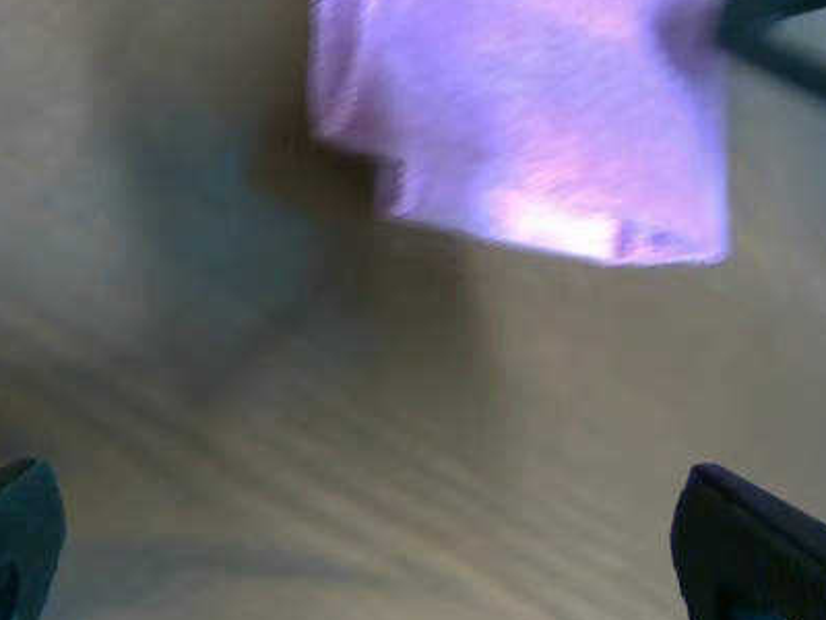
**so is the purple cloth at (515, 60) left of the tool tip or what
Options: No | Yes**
No

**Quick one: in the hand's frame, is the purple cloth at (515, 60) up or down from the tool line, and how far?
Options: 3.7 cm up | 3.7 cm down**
3.7 cm up

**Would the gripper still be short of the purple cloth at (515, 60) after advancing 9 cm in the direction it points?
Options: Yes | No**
Yes

